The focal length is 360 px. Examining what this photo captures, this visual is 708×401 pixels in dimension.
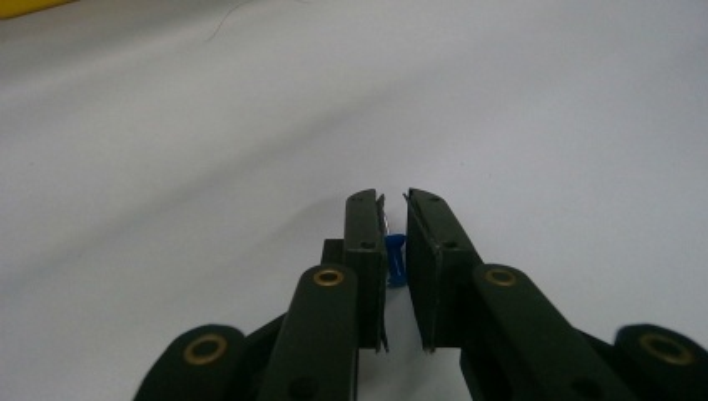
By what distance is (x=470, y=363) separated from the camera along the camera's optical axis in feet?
0.232

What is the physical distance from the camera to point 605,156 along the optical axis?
0.135m

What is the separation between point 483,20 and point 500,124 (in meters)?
0.065

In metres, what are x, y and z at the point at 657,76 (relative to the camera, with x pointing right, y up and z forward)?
(0.134, 0.055, 0.159)

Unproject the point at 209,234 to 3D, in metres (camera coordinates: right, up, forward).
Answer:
(-0.045, -0.010, 0.112)

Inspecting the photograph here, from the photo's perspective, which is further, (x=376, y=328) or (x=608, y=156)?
(x=608, y=156)

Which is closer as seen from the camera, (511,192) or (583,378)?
(583,378)

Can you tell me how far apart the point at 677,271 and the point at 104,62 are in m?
0.220

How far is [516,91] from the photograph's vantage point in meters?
0.150

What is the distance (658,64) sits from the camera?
16.3 cm

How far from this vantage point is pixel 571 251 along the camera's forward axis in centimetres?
11.5

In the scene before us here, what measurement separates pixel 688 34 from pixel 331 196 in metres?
0.194

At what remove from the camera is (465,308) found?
0.072 metres

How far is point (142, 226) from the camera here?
112 millimetres

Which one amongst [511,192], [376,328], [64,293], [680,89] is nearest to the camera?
[376,328]

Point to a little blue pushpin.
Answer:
(394, 259)

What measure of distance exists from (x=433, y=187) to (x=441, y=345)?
61 millimetres

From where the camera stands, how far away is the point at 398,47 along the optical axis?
159mm
